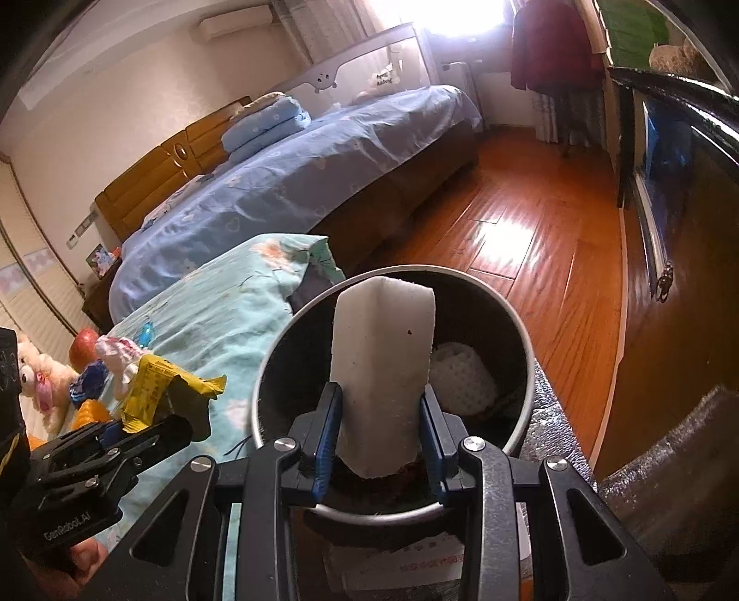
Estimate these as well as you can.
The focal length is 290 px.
**Say whether pixel x=376, y=428 is located less than 8cm from the camera that shot this.**
No.

**Say whether pixel x=465, y=438 is located less than 20cm from the camera that shot this.**
Yes.

**Say whether pixel x=313, y=118 is located less than 100cm from the camera that shot this.**
No.

**Say whether pixel x=299, y=380 is located less than 20cm from the camera that shot this.**
No.

**Say whether pixel x=331, y=420 is located less than 20cm from the camera that shot this.**
Yes.

**Say whether pixel x=511, y=104 is located less than 80cm from the camera that shot this.**
No.

**Let me know the depth of pixel x=268, y=103. Measure in cm. Digits only.**
126

**Using depth, how far is pixel x=299, y=380 from pixel x=376, y=428? Measure in cm. Digits only.**
15

